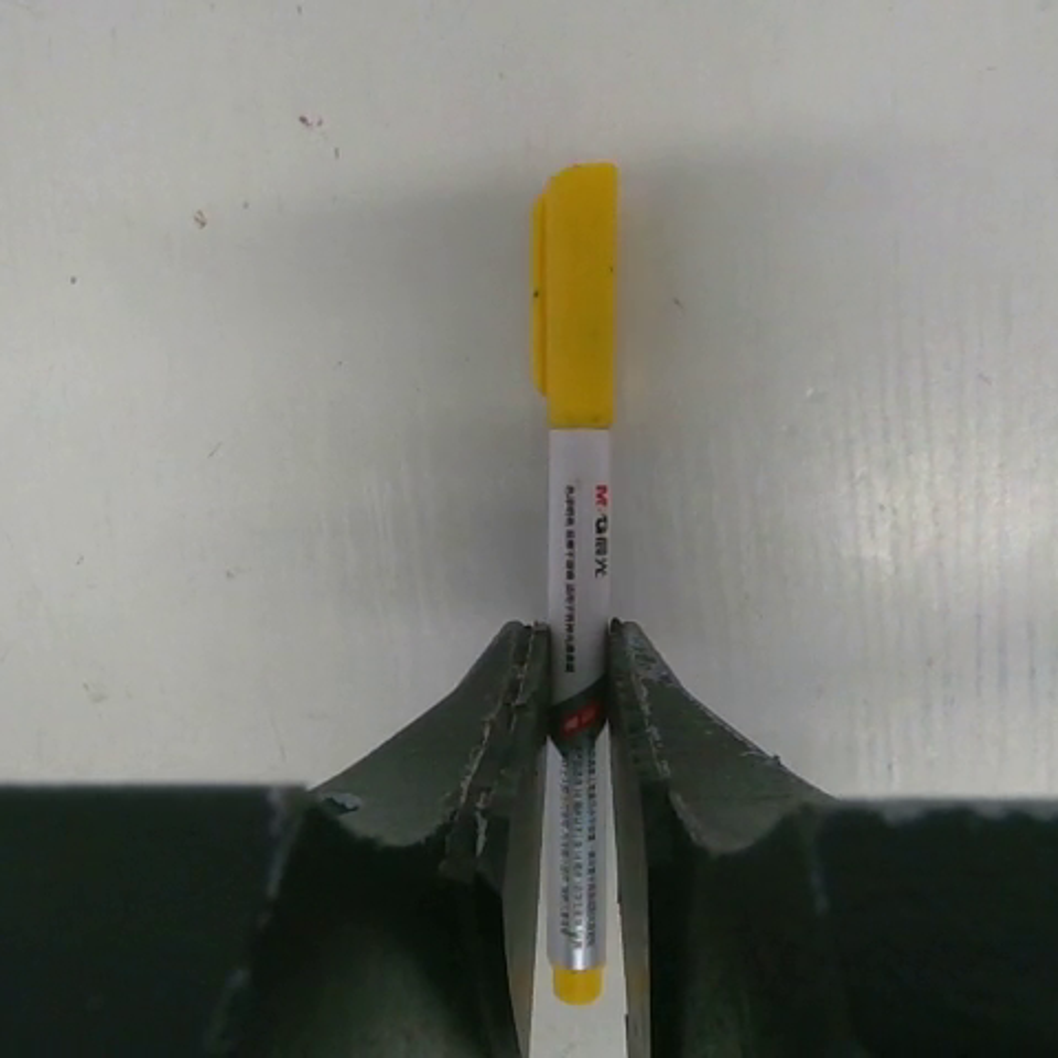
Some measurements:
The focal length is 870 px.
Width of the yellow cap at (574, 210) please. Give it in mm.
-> 13 mm
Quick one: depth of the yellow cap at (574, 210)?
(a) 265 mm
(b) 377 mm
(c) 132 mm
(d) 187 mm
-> c
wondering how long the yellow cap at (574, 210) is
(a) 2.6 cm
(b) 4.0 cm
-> b
